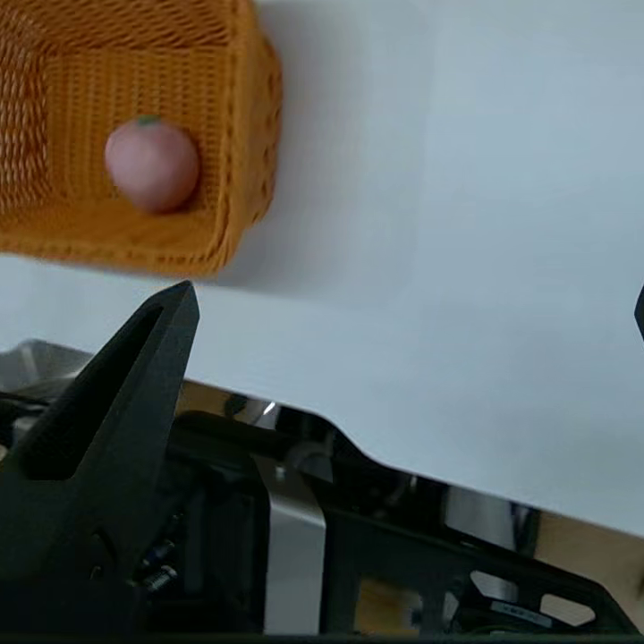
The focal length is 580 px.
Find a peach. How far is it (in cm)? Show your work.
Location: (153, 165)
Opposite edges: (152, 118), (152, 213)
Apparent size = 213 - 118 = 95 px
Physical size ≈ 6.9 cm
Distance = focal length · physical size / apparent size = 580 · 6.9 / 95 = 42.1 cm
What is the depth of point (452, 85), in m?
0.385
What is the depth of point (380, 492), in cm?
43.6
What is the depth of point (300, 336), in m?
0.447
